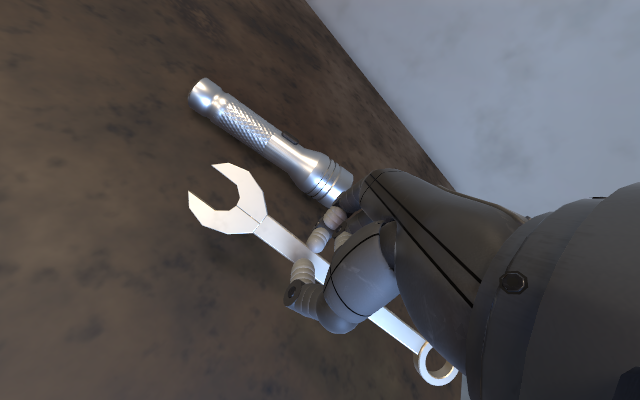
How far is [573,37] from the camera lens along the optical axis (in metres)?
0.36

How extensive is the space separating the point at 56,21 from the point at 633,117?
709mm

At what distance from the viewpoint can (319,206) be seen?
25.4cm

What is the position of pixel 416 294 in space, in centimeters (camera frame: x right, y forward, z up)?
(2.5, 6.0, -2.4)

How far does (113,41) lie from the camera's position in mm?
197

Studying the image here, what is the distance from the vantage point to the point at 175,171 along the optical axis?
17.9 centimetres

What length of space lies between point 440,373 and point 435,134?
0.47m

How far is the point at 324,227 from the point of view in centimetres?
15.1

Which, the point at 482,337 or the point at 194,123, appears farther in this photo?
the point at 194,123

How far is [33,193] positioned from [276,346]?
6.67 inches

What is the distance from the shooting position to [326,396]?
0.17m

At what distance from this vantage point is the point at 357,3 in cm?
47.6

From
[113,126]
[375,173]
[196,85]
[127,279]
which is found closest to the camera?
[375,173]

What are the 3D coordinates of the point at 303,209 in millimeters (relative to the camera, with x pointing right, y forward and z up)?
(-17, 238, -10)

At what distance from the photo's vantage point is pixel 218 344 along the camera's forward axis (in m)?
0.15

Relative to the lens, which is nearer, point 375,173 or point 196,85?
point 375,173

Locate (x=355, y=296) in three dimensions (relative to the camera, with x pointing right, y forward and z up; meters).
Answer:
(0.012, 0.079, -0.033)

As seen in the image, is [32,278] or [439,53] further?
[439,53]

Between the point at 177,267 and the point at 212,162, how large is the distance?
0.297ft

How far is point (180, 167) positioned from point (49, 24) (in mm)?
138

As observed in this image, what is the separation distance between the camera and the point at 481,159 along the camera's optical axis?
0.49 m

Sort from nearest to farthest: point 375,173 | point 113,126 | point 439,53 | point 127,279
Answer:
point 375,173 < point 127,279 < point 113,126 < point 439,53

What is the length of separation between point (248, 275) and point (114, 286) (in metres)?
0.08
